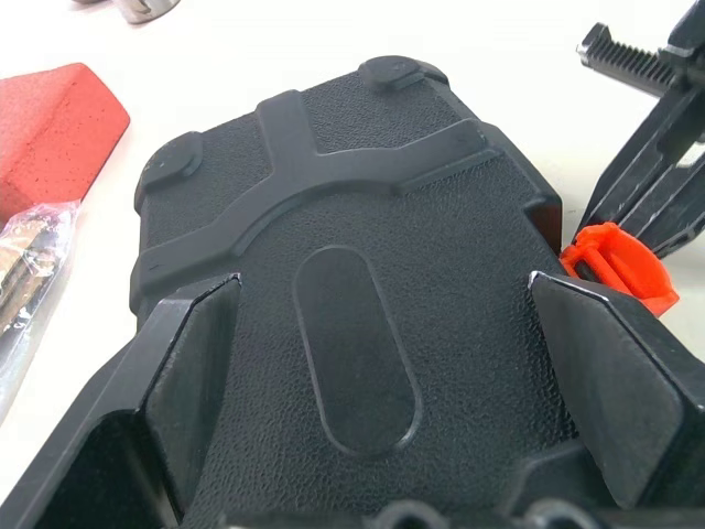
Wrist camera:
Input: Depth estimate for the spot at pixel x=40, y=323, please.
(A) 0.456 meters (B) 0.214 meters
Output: (B)
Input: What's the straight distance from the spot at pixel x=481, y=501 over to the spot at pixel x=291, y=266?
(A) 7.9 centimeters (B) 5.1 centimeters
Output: (A)
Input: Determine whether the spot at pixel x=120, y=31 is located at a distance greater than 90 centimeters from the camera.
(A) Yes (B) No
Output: (B)
